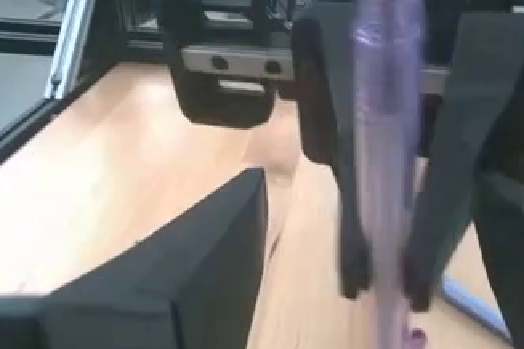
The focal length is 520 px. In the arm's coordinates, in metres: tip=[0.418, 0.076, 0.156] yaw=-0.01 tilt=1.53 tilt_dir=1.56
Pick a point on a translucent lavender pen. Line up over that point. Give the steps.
Translucent lavender pen: pixel (390, 4)
Going straight down, the gripper lands: below the picture
Offset right in the picture ≈ -0.001 m
Offset up in the picture ≈ -0.011 m (as if seen from straight overhead; perspective puts the point's pixel above the landing spot)
Picture right, in the arm's axes = (cos(yaw), sin(yaw)) = (cos(-0.01), sin(-0.01)) = (1.000, -0.010)
Picture up, in the arm's axes = (-sin(yaw), cos(yaw)) = (0.010, 1.000)
Move = offset right · picture right + offset up · picture up = -0.001 · (1.000, -0.010) + (-0.011) · (0.010, 1.000) = (-0.001, -0.011) m
Goal = tip + move = (0.418, 0.076) + (-0.001, -0.011) = (0.417, 0.065) m
Length of the move = √((-0.001)² + (-0.011)²) = 0.011 m
Lined up to begin with (within 0.02 m)? 0.011 < 0.02, so yes
